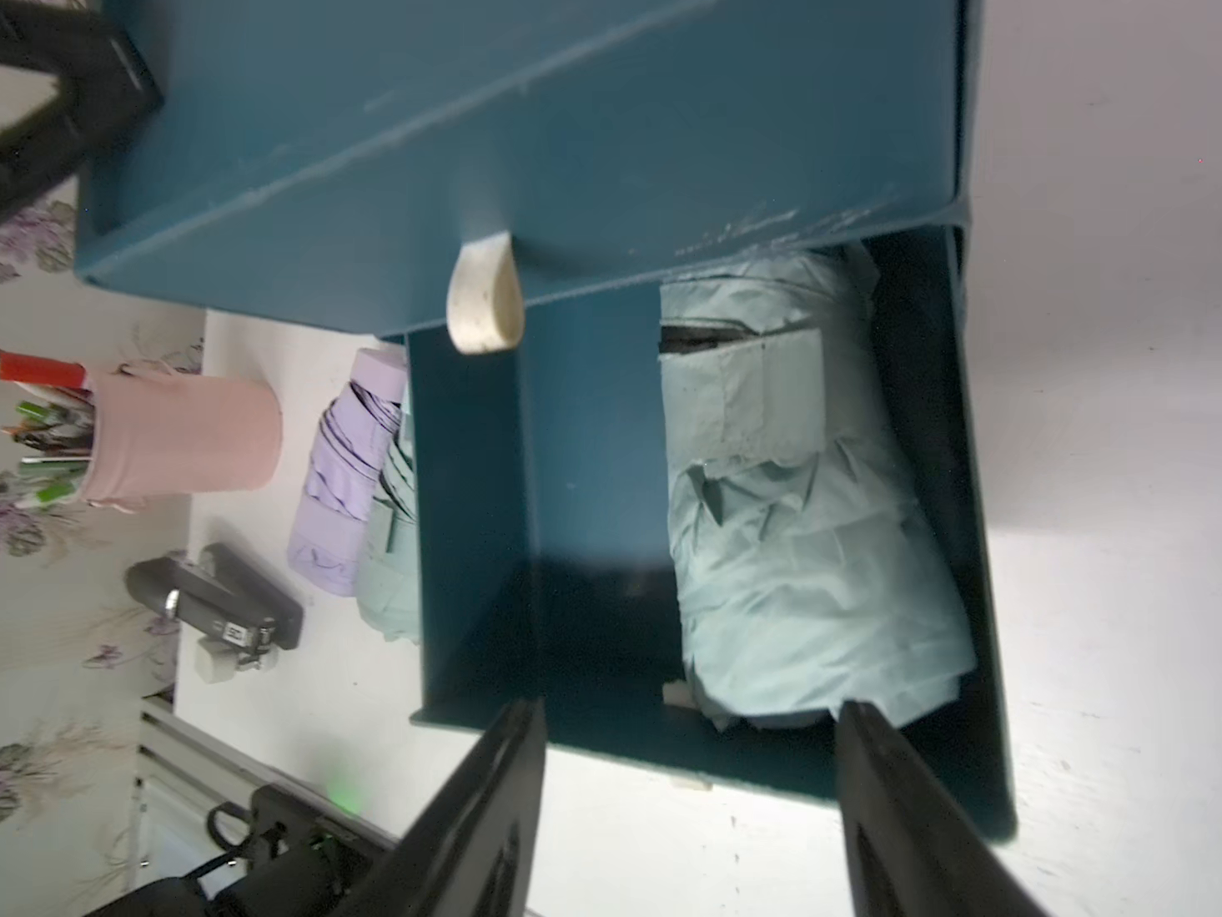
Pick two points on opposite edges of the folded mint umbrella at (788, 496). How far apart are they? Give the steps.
True size ≈ 6.7 cm
Edges: (668, 510), (915, 482)
Apparent size = sqrt((915 - 668)^2 + (510 - 482)^2) = 249 px
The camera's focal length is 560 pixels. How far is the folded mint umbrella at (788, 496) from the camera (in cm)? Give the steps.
Distance from the camera = focal length * true size / apparent size = 560 * 6.7 / 249 = 15.1 cm
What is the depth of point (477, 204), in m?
0.100
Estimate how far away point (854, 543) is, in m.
0.141
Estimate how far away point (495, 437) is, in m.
0.234
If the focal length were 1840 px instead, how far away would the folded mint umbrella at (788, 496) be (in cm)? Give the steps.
Distance from the camera = focal length * true size / apparent size = 1840 * 6.7 / 249 = 49.5 cm
